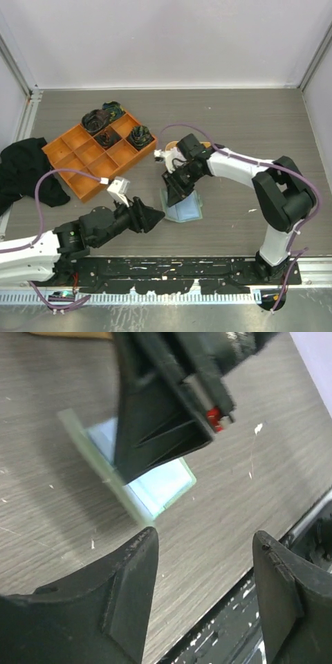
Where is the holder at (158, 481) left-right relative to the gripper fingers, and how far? left by 4.7 cm
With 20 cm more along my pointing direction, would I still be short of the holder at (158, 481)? no
